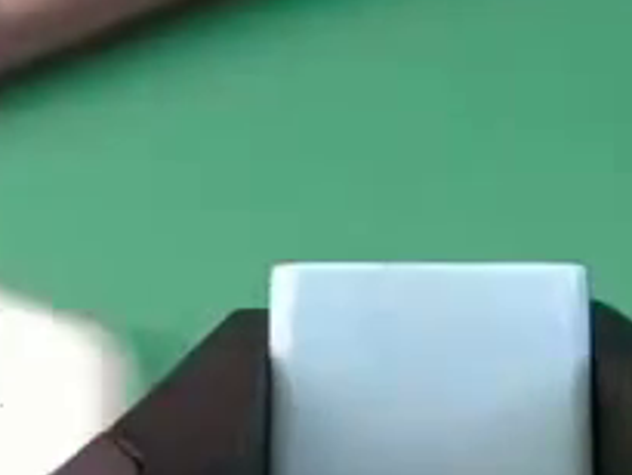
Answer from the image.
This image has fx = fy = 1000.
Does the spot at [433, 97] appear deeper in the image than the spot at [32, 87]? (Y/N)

N

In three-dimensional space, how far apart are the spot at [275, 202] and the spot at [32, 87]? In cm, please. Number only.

12.6

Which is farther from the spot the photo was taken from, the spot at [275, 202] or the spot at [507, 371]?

spot at [275, 202]

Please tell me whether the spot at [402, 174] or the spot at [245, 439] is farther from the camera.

spot at [402, 174]

